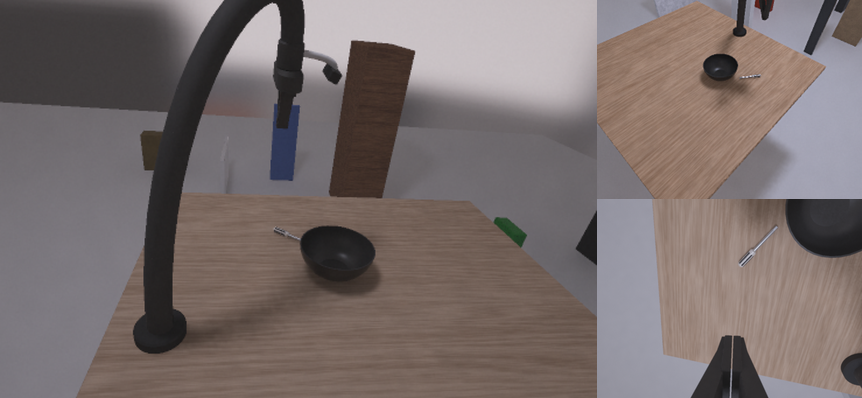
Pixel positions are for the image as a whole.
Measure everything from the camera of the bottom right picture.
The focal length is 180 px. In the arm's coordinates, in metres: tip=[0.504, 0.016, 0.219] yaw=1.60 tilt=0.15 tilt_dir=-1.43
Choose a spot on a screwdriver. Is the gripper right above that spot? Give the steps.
Screwdriver: pixel (753, 251)
Where the gripper would land: (754, 268)
Offset right in the image ≈ -0.006 m
Offset up in the image ≈ 0.040 m
Image right, in the arm's axes = (cos(yaw), sin(yaw)) = (cos(1.60), sin(1.60)) = (-0.029, 1.000)
Image up, in the arm's axes = (-sin(yaw), cos(yaw)) = (-1.000, -0.029)
Move = offset right · image right + offset up · image up = -0.006 · (-0.029, 1.000) + 0.040 · (-1.000, -0.029) = (-0.040, -0.007) m
Target = tip + move = (0.504, 0.016) + (-0.040, -0.007) = (0.464, 0.009) m
Length of the move = √((-0.040)² + (-0.007)²) = 0.041 m
Lined up (within 0.02 m)? 0.041 ≥ 0.02, so no
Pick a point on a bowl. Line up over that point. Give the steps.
Bowl: pixel (826, 225)
Where the gripper would land: (754, 268)
Offset right in the image ≈ 0.134 m
Offset up in the image ≈ 0.096 m
Image right, in the arm's axes = (cos(yaw), sin(yaw)) = (cos(1.60), sin(1.60)) = (-0.029, 1.000)
Image up, in the arm's axes = (-sin(yaw), cos(yaw)) = (-1.000, -0.029)
Move = offset right · image right + offset up · image up = 0.134 · (-0.029, 1.000) + 0.096 · (-1.000, -0.029) = (-0.100, 0.131) m
Target = tip + move = (0.504, 0.016) + (-0.100, 0.131) = (0.404, 0.147) m
Length of the move = √((-0.100)² + 0.131²) = 0.165 m
Lined up already (within 0.02 m)? 0.165 ≥ 0.02, so no
